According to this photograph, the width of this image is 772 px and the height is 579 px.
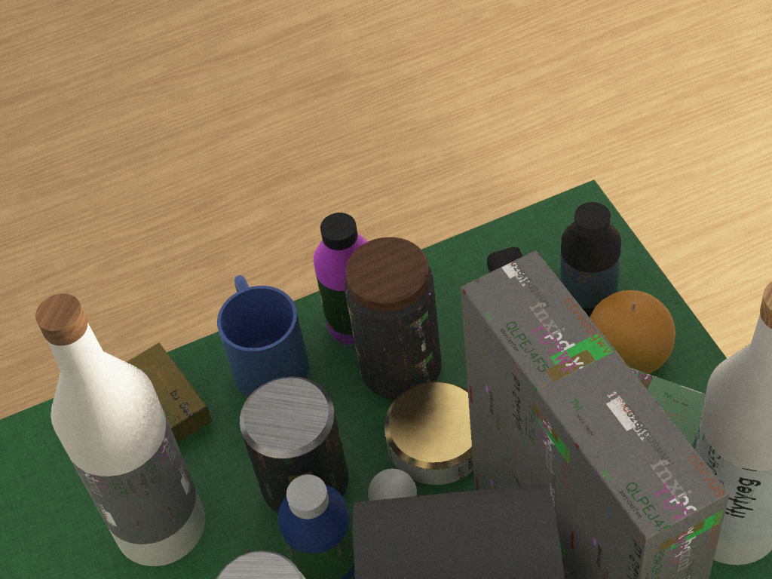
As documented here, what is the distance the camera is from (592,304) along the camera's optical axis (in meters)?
1.188

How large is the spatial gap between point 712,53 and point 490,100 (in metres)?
0.384

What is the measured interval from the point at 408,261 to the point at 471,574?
0.422 metres

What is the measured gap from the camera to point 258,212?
214.1 centimetres

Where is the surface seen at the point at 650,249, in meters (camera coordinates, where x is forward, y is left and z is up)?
(2.029, -0.398, 0.061)

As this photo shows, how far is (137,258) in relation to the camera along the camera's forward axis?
6.908 feet

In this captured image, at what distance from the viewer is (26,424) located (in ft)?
3.903

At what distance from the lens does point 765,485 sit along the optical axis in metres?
0.951

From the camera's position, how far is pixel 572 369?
843 millimetres

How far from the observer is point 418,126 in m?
2.222

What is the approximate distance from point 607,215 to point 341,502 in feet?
1.086

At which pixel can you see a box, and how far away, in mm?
[582, 433], 816 mm

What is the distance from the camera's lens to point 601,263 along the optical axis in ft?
3.749

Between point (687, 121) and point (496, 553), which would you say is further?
point (687, 121)

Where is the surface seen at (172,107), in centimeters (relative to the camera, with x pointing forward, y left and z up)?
(229.9, 36.4, 31.0)

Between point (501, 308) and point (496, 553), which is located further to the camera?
point (501, 308)

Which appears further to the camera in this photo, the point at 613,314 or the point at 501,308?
the point at 613,314

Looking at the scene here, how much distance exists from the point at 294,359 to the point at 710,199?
1107 millimetres
